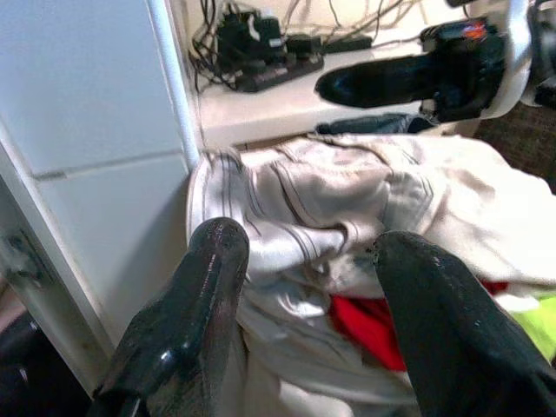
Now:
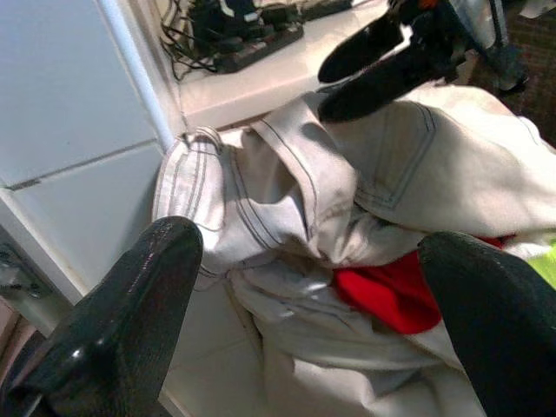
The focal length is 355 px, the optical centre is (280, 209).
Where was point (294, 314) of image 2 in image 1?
[288, 337]
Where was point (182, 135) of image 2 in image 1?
[206, 151]
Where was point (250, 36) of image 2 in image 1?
[273, 60]
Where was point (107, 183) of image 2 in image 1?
[128, 186]
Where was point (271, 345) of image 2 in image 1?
[259, 364]
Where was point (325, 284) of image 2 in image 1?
[322, 310]
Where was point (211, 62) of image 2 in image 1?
[232, 80]
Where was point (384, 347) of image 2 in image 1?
[371, 380]
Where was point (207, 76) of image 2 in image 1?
[227, 92]
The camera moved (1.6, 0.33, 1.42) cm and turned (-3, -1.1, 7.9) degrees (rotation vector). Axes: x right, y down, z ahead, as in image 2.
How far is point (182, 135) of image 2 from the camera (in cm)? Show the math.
Same point in image 1: (206, 151)
Lens distortion: small
With the camera's turn undone = (206, 151) rotated by (3, 1.1, -7.9) degrees = (204, 142)
Shift in x = 204 - 182 = 22 px
Pixels from centre = 204 - 280 = -76 px
Depth = (focal length * move right - pixels from centre * move ahead) / shift = (355 * 1.6 - (-76) * 1.42) / 22 = (568 - (-107.92)) / 22 = 675.92 / 22 = 30.7 cm
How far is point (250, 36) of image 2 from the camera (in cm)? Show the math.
Same point in image 1: (273, 60)
Lens distortion: small
With the camera's turn undone = (273, 60) rotated by (3, 1.1, -7.9) degrees = (258, 40)
Shift in x = 258 - 250 = 8 px, too small to triangulate
Depth ~ 76.5 cm
